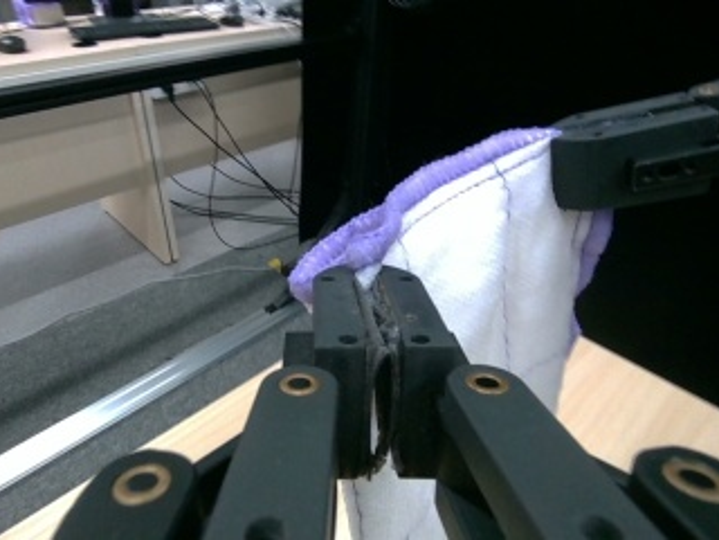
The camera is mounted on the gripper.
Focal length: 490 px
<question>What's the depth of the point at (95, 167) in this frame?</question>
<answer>1.372 m</answer>
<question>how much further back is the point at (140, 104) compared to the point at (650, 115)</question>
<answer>1.216 m</answer>
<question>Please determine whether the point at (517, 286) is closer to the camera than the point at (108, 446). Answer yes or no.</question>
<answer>Yes</answer>
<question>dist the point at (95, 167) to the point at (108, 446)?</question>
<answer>0.787 m</answer>
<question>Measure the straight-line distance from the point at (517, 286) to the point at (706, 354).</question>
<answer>0.991 m</answer>
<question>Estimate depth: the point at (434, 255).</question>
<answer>0.133 m</answer>
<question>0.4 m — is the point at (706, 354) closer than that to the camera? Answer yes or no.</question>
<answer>No</answer>
